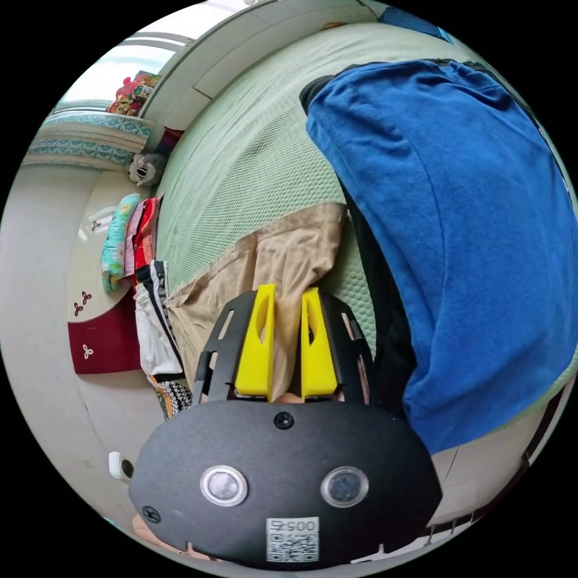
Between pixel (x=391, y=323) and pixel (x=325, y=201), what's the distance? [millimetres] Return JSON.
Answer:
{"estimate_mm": 150}
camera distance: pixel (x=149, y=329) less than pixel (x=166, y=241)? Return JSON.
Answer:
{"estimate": true}
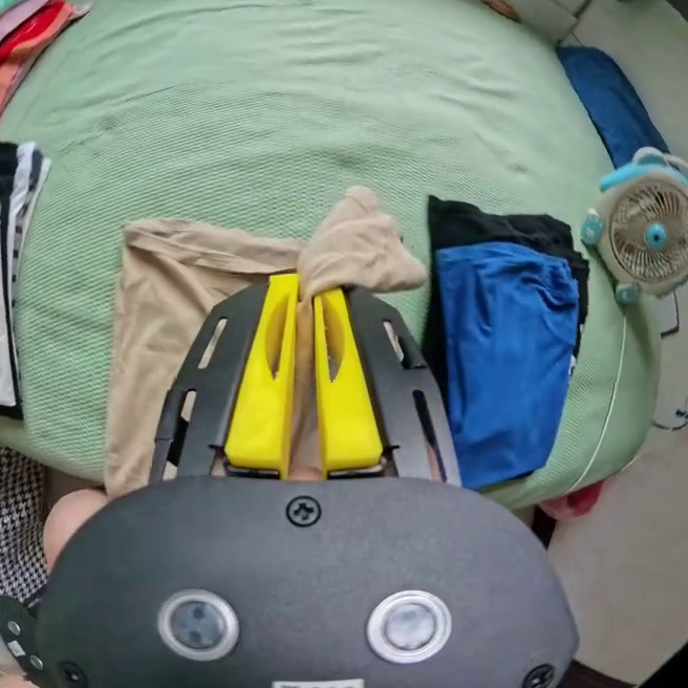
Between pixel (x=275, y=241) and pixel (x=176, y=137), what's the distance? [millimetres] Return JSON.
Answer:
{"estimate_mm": 240}
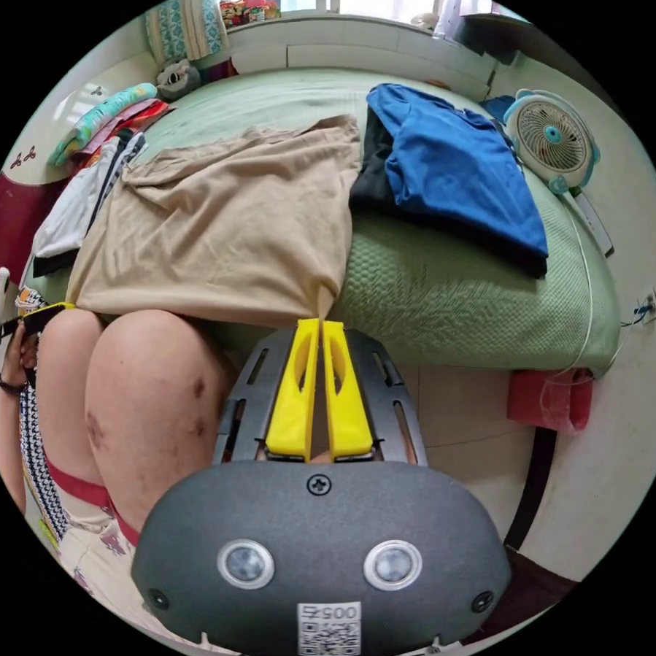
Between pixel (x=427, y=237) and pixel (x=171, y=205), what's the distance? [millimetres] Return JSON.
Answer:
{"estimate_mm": 333}
